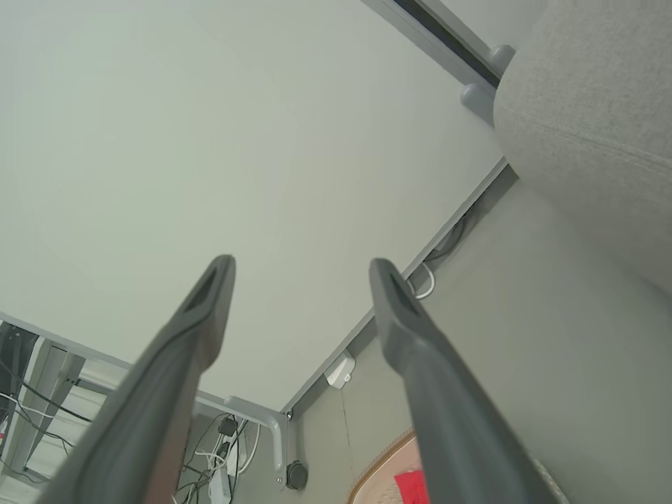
Along the viewing direction, how far away is the spot at pixel <523, 482>? A rough figure will do.

52 mm

which one is more distant the spot at pixel <320, 208> or the seat at <631, 127>

the spot at pixel <320, 208>

Check whether the distance from the camera to the spot at pixel <497, 205> exceeds 350 mm. True or false?

true

